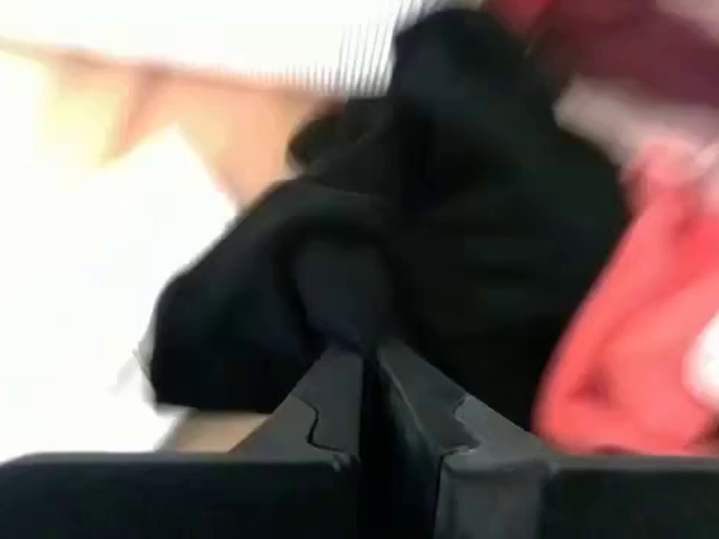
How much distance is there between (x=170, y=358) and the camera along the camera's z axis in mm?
135

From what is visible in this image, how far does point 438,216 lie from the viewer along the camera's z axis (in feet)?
0.56

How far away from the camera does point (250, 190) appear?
0.23m

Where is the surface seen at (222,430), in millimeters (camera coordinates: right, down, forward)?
(-52, 61, 181)

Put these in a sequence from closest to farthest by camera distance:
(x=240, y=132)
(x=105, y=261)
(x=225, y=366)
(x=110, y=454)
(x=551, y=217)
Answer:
1. (x=110, y=454)
2. (x=225, y=366)
3. (x=551, y=217)
4. (x=105, y=261)
5. (x=240, y=132)

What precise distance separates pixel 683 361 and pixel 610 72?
0.17 m

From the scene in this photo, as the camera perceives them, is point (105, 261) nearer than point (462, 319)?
No

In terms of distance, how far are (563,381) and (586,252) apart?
4.9cm

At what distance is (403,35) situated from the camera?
19.7cm

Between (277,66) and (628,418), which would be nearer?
(628,418)

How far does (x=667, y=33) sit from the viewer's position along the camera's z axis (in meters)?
0.28

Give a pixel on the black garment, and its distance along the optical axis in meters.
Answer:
(441, 285), 0.161 meters

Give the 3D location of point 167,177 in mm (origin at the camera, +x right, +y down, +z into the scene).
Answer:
(-92, -44, 226)

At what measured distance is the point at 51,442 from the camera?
173 millimetres

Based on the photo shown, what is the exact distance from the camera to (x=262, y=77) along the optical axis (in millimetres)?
236

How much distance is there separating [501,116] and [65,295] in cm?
19.2

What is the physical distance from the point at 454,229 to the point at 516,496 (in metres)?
0.13

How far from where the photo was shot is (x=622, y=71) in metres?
0.27
